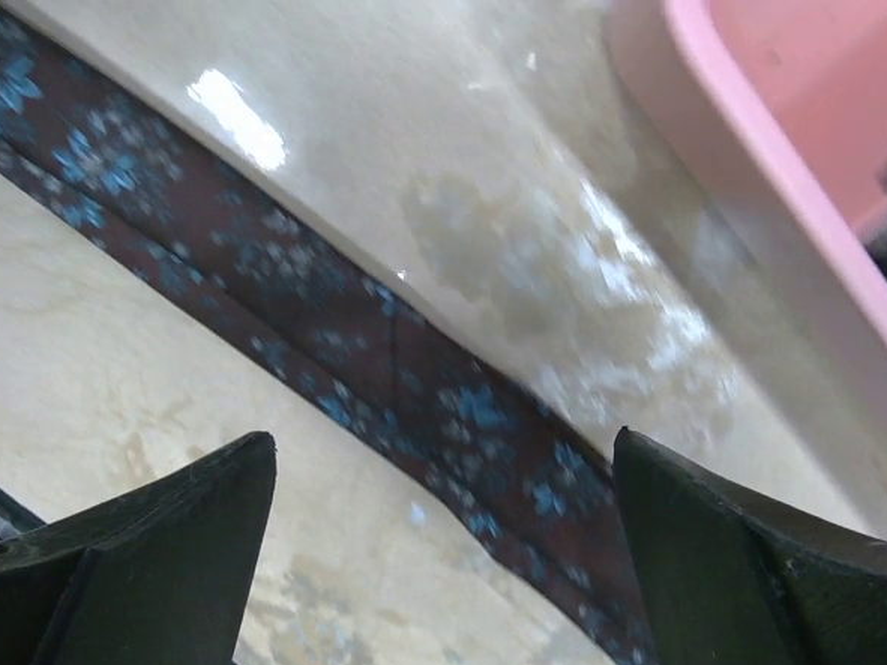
fingertip plane to the pink tray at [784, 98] - 7 centimetres.
the pink tray left/right of gripper - Right.
